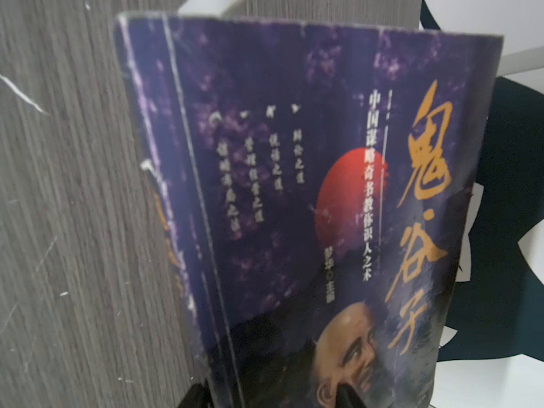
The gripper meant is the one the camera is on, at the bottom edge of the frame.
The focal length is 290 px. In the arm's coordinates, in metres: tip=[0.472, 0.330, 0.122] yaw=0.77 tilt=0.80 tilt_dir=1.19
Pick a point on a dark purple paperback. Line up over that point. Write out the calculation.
Dark purple paperback: pixel (312, 131)
Where the gripper would land: (164, 302)
Error right in the picture ~ 0.000 m
Error up in the picture ~ 0.077 m
Picture right, in the arm's axes = (cos(yaw), sin(yaw)) = (cos(0.77), sin(0.77)) = (0.718, 0.696)
Picture up, in the arm's axes = (-sin(yaw), cos(yaw)) = (-0.696, 0.718)
Move = error right * picture right + error up * picture up = 0.000 * (0.718, 0.696) + 0.077 * (-0.696, 0.718) = (-0.054, 0.055) m
Goal = tip + move = (0.472, 0.330) + (-0.054, 0.055) = (0.418, 0.385) m
Distance to move = sqrt((-0.054)**2 + 0.055**2) = 0.077 m
Lined up already (within 0.02 m)? 0.077 >= 0.02, so no
